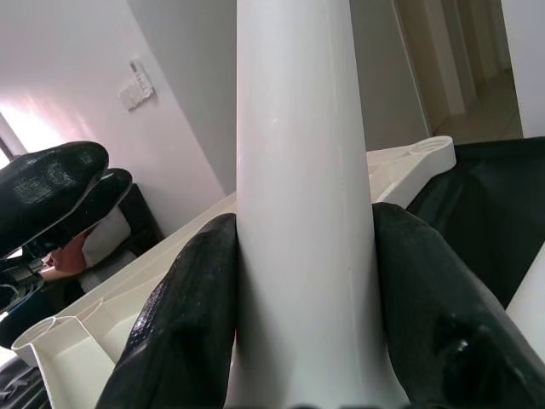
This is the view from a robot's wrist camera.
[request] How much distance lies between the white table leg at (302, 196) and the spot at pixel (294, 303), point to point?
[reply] 2.3 cm
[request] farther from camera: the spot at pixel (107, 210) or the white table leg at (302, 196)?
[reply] The spot at pixel (107, 210)
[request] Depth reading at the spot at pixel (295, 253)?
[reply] 7.4 cm
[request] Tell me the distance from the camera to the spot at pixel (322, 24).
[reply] 8.4 cm
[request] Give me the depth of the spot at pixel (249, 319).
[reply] 7.6 cm
